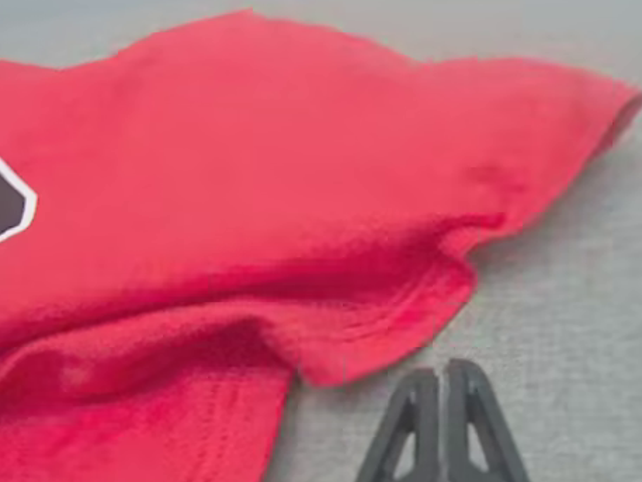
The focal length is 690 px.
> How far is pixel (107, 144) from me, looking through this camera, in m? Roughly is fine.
0.24 m
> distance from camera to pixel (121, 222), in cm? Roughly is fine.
21 cm
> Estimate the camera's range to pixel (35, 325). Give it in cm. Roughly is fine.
19 cm
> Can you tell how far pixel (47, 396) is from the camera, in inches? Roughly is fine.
8 in
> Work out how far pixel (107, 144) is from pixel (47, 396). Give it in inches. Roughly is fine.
3 in
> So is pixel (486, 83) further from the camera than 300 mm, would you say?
no
